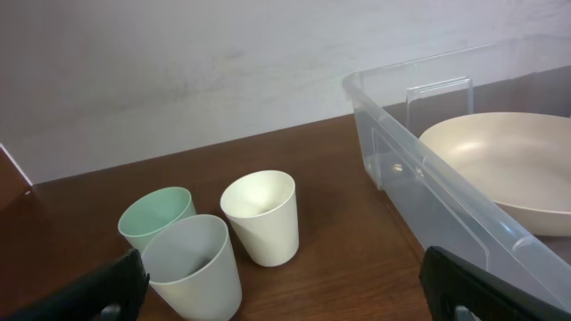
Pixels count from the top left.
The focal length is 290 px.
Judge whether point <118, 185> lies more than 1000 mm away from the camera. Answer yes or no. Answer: No.
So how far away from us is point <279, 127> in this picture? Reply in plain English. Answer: I'd say 630 mm.
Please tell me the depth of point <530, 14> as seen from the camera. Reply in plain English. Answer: Its depth is about 570 mm.
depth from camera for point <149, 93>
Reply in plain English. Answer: 569 mm from the camera.
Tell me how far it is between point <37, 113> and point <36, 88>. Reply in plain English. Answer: ~52 mm
